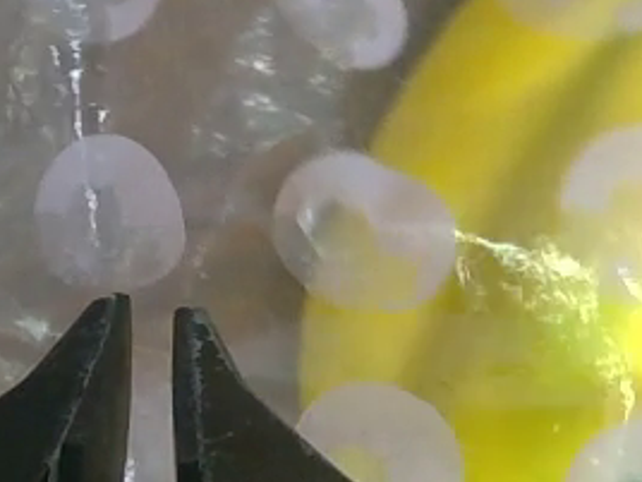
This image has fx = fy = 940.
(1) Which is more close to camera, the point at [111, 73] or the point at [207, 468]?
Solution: The closer one is the point at [207, 468].
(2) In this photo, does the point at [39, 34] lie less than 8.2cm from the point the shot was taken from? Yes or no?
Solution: No
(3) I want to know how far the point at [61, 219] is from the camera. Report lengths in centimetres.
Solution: Roughly 19.0cm from the viewpoint.
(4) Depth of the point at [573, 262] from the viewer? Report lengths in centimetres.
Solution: About 16.8cm from the camera.
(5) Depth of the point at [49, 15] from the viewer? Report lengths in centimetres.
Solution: Close to 17.3cm.
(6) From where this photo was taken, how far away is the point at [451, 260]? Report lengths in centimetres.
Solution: Roughly 17.5cm from the viewpoint.
